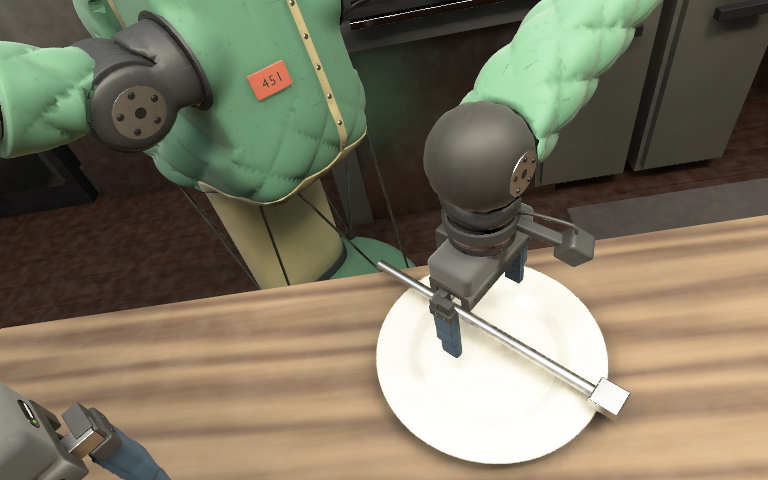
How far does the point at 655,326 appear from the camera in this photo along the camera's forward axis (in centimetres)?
56.9

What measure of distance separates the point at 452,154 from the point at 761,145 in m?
2.05

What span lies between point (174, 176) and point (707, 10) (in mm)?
1456

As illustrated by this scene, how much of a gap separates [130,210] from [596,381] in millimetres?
2231

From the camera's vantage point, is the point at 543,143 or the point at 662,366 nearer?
the point at 543,143

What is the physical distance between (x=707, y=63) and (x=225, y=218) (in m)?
1.46

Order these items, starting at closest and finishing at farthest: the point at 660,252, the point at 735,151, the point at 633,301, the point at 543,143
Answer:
the point at 543,143 → the point at 633,301 → the point at 660,252 → the point at 735,151

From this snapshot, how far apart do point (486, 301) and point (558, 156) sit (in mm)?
1227

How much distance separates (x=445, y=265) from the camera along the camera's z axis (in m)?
0.44

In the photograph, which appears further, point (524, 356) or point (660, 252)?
point (660, 252)

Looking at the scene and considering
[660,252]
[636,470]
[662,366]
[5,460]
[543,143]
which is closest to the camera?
[5,460]

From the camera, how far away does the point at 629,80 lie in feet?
4.92

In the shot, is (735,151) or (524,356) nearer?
(524,356)

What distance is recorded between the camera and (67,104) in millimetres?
595

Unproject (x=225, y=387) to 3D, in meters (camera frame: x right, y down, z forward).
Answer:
(-0.197, 0.184, 0.611)

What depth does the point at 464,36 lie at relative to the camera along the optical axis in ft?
4.64

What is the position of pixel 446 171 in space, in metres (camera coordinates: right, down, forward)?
(0.047, -0.051, 0.368)

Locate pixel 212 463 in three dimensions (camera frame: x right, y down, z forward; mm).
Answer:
(-191, 249, 547)

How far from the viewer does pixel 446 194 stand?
1.257 feet

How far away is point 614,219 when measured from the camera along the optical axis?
170.9cm

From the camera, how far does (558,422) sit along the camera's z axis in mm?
499

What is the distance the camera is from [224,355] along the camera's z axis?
0.64 m

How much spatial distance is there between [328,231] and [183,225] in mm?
1001
